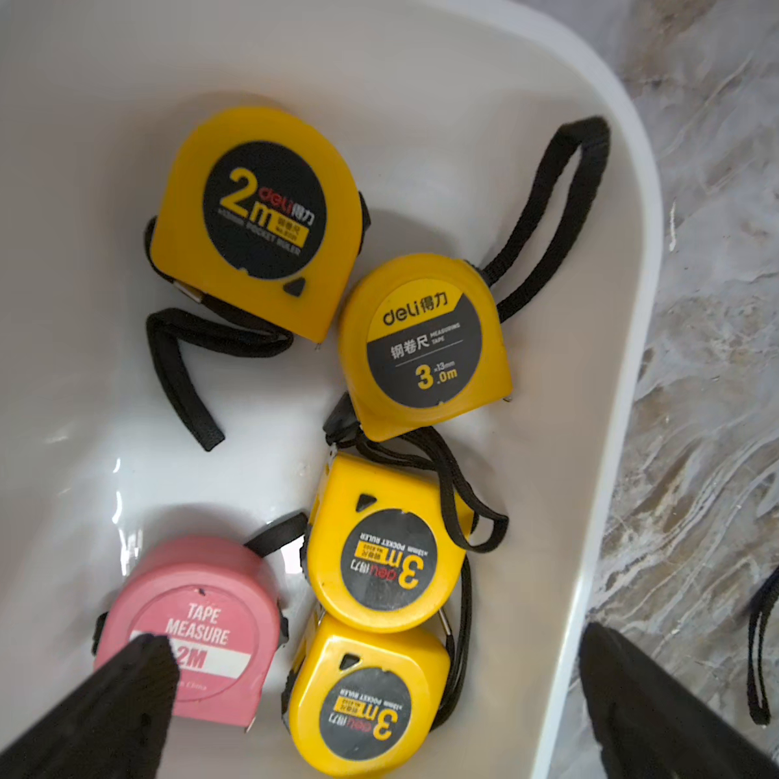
For the next grasp on the small yellow tape measure at pixel x=421, y=347, shift left or shift right?

right

Does the robot need to move its hand up or down, as its camera sees things, to point at the small yellow tape measure at pixel x=421, y=347?

up

If the hand keeps moving straight where it points, how far until the fingertips are level with the small yellow tape measure at pixel x=421, y=347? Don't use digits.

seven centimetres

